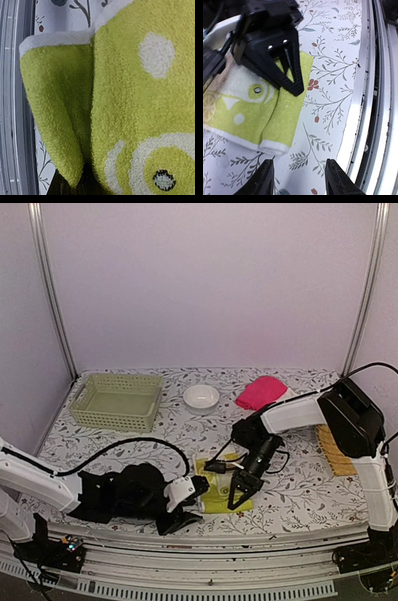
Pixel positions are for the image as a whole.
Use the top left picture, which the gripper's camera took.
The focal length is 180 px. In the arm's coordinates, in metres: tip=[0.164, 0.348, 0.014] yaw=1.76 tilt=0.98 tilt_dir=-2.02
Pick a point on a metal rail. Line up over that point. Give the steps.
Metal rail: at (8, 87)
Where the gripper would land: (74, 172)
Error right in the image ≈ -0.139 m
Error up in the image ≈ 0.055 m
Image right, in the arm's axes = (cos(yaw), sin(yaw)) = (cos(1.76), sin(1.76)) = (-0.188, 0.982)
Image up, in the arm's axes = (-sin(yaw), cos(yaw)) = (-0.982, -0.188)
Move = error right * image right + error up * image up = -0.139 * (-0.188, 0.982) + 0.055 * (-0.982, -0.188) = (-0.028, -0.147) m
Target = tip + move = (0.164, 0.348) + (-0.028, -0.147) = (0.136, 0.201) m
Length of the move = sqrt((-0.028)^2 + (-0.147)^2) = 0.150 m
Already lined up (within 0.02 m)? 0.150 >= 0.02, so no
